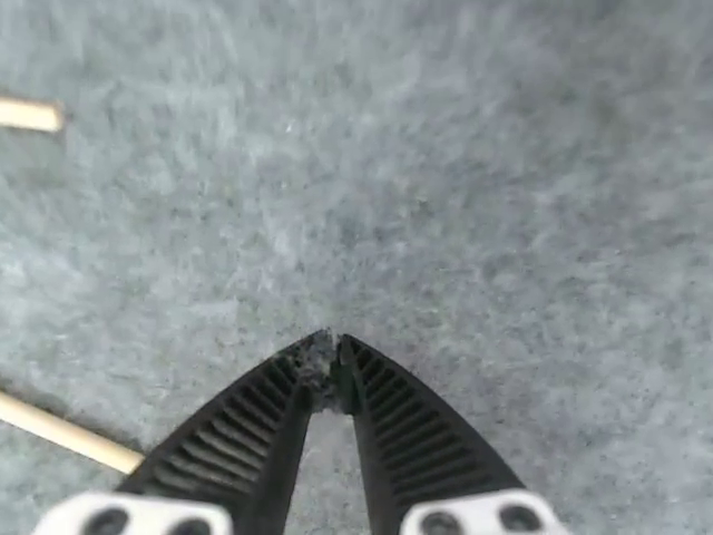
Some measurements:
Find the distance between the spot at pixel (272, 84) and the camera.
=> About 12.3 centimetres from the camera.
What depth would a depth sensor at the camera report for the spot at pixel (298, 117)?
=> Its depth is about 12.5 centimetres.
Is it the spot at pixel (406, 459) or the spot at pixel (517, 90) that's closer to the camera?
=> It looks like the spot at pixel (406, 459) is nearer.
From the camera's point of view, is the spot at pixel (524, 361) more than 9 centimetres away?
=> yes
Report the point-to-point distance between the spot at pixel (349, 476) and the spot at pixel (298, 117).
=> Roughly 10.0 centimetres in a straight line.
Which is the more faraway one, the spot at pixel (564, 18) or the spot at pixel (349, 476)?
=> the spot at pixel (349, 476)
